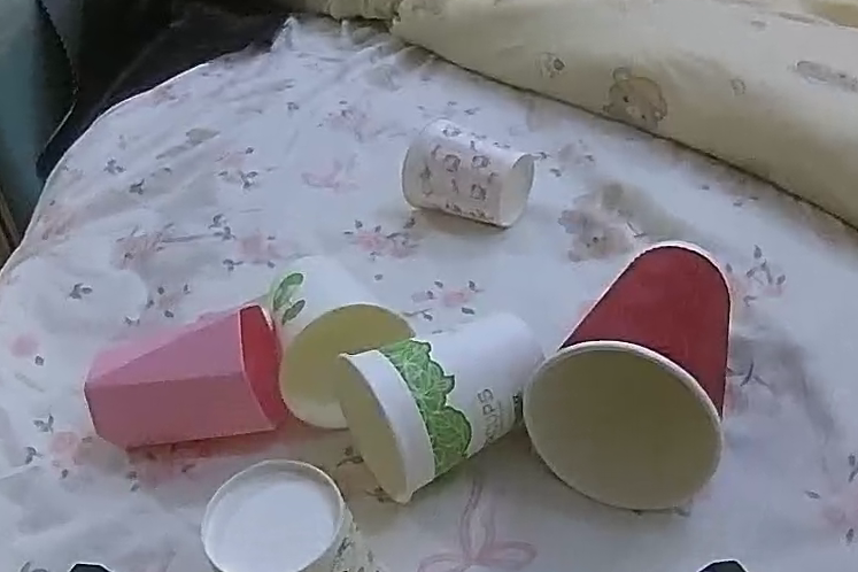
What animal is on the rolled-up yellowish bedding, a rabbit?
Bear
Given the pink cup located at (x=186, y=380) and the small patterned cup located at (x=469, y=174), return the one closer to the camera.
pink cup
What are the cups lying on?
A floral bedsheet
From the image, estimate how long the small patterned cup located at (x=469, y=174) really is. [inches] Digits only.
3.5
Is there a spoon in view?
No, no spoon
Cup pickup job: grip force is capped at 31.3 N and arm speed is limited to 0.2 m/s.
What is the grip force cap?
31.3 N
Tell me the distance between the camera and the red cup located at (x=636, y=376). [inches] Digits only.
10.5
